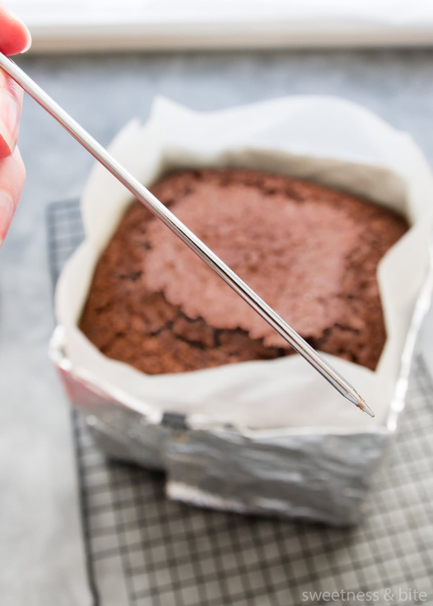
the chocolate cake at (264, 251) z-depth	51.2 cm
